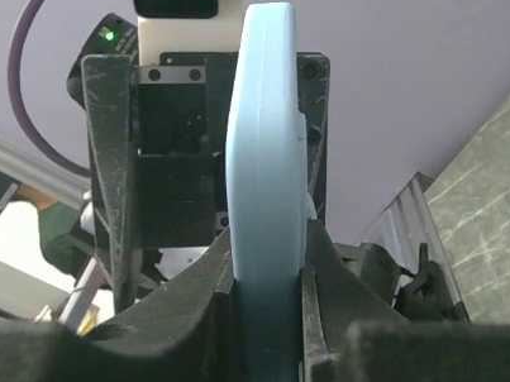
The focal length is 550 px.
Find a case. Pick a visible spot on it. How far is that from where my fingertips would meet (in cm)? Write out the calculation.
Where the fingertips would meet: at (278, 228), depth ≈ 14.9 cm
Case: at (265, 176), depth ≈ 8.9 cm
Ahead = object depth - fingertip depth = 8.9 - 14.9 = -6.0 cm
Right of the fingertips ≈ 0.0 cm
Down from the fingertips ≈ -1.6 cm
Straight-line distance = sqrt(ahead^2 + right^2 + down^2) = sqrt((-6.0)^2 + 0.0^2 + (-1.6)^2) = 6.2 cm
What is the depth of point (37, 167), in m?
0.809
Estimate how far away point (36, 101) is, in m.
0.786
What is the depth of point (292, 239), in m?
0.094
